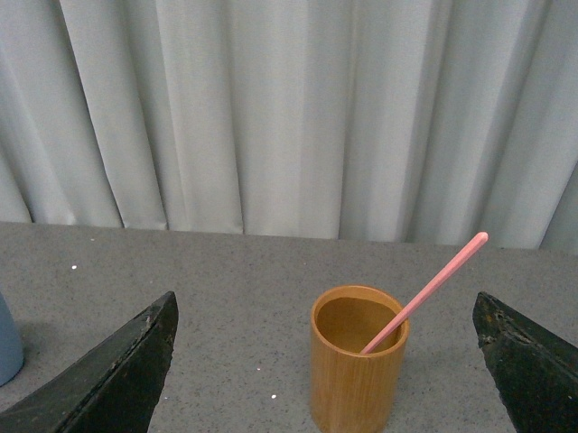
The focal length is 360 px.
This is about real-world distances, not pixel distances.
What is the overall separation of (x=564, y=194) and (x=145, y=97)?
2.324ft

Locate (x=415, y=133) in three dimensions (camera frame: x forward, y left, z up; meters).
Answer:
(0.547, -0.193, 0.133)

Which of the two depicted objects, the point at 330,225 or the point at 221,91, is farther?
the point at 330,225

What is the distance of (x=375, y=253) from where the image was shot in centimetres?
60.5

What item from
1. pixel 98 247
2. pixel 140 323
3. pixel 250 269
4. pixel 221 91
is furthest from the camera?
pixel 98 247

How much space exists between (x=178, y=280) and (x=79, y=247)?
214 millimetres

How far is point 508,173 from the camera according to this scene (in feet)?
2.02

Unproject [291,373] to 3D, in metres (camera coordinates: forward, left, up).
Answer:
(0.404, -0.002, -0.173)

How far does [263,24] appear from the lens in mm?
496

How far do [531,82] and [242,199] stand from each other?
495 mm

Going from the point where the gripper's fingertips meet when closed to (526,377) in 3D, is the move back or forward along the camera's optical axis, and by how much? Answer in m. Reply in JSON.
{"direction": "back", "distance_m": 0.020}

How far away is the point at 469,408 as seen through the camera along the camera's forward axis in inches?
14.46

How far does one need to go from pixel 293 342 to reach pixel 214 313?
117 millimetres

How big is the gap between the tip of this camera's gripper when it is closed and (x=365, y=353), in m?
0.23

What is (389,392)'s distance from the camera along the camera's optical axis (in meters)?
0.31

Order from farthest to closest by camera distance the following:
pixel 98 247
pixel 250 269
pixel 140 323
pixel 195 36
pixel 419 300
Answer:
pixel 98 247 > pixel 250 269 > pixel 195 36 > pixel 419 300 > pixel 140 323

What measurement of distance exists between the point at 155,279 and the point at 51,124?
30.1 cm

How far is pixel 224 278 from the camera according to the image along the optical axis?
546 millimetres

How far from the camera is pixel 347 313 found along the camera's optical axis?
343 mm

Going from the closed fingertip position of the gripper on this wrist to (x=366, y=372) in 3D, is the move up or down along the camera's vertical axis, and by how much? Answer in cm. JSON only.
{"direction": "down", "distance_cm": 9.8}

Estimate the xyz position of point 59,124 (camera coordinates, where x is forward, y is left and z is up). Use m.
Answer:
(0.565, 0.365, 0.154)

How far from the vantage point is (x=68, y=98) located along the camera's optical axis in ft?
1.79

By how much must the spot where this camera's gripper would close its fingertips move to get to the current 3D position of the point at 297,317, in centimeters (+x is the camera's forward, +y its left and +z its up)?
(37.6, -0.3, -10.6)

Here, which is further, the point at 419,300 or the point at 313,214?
the point at 313,214

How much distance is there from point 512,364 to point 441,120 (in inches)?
22.51

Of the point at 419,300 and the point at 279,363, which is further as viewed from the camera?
the point at 279,363

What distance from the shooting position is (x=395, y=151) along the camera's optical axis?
566 mm
